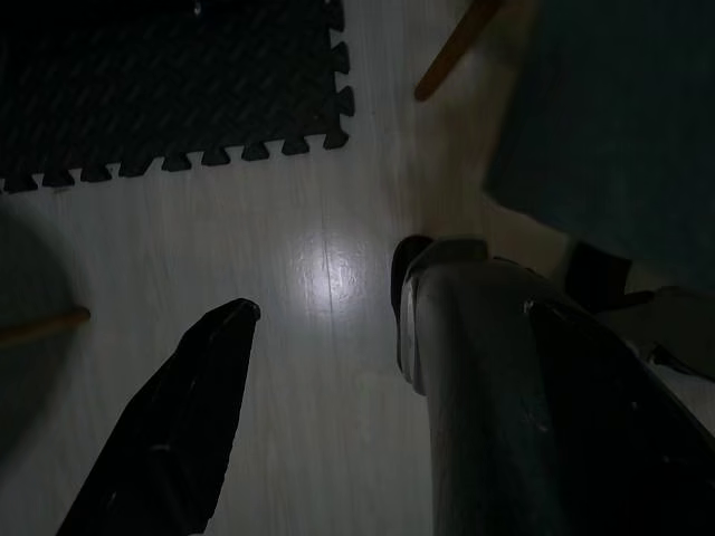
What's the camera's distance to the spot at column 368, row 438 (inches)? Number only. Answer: 25.0
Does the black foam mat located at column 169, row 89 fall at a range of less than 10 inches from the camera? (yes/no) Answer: No
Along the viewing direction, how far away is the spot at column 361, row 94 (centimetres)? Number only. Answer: 57.0
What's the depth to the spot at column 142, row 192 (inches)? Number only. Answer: 23.5
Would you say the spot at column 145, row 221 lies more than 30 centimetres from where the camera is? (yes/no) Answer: Yes
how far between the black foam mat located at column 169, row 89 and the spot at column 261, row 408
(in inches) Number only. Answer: 17.1
